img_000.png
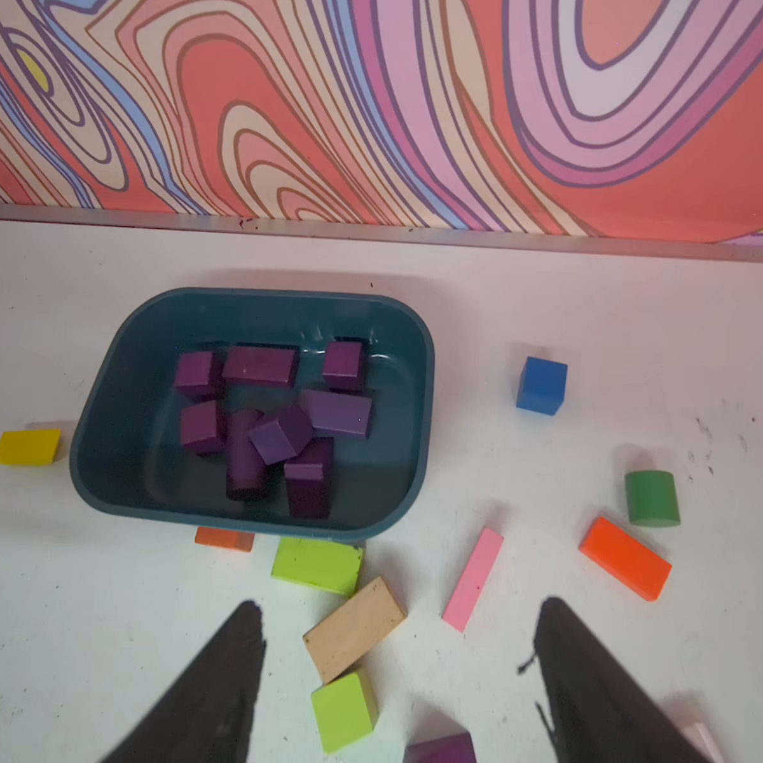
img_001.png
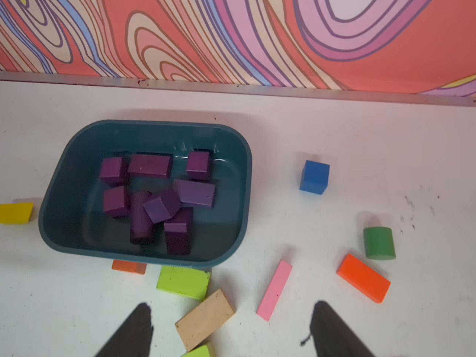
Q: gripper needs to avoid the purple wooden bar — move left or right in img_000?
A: right
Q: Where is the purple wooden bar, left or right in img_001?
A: left
